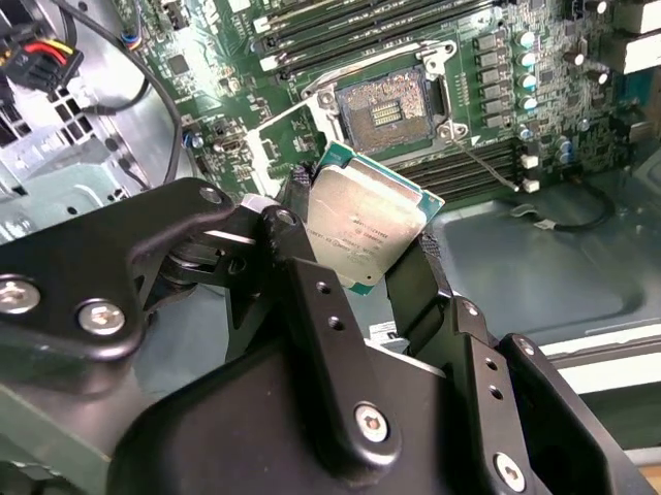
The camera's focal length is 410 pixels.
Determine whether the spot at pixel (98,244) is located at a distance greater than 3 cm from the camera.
Yes
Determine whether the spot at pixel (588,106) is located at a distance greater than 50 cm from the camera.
No
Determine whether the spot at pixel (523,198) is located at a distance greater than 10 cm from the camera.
Yes
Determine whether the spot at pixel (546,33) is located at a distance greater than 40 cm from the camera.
No
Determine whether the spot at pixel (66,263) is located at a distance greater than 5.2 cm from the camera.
Yes
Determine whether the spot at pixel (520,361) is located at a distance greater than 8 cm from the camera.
Yes
